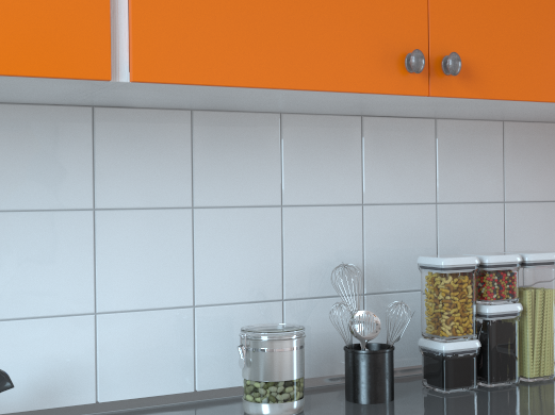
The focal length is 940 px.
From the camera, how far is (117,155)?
1.73 meters

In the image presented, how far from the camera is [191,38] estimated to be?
1403mm

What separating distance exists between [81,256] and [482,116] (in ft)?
2.92

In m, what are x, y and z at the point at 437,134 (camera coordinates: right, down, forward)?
(0.35, -0.16, 2.03)

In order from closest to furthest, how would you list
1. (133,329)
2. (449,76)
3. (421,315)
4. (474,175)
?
(449,76)
(133,329)
(421,315)
(474,175)

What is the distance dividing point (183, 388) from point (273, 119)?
1.79 feet

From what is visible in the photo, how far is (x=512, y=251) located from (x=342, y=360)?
423mm

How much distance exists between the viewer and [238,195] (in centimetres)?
183

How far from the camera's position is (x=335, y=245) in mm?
1923

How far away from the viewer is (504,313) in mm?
1846

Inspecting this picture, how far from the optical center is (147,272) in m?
1.75

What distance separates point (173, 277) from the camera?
1.77 m

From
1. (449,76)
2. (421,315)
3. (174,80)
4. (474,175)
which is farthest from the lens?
(474,175)

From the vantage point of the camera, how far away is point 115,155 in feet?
5.65

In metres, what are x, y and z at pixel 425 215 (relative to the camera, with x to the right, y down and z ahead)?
(0.32, 0.02, 2.02)

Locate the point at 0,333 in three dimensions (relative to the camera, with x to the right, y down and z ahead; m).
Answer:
(-0.47, 0.22, 1.64)

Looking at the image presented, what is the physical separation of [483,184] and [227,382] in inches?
28.7

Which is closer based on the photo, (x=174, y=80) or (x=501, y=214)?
(x=174, y=80)

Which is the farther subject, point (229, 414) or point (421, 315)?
point (421, 315)

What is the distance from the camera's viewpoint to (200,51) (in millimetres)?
1411

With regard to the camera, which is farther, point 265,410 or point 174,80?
point 265,410

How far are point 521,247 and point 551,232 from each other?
0.09 metres

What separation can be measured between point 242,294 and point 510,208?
2.25 ft
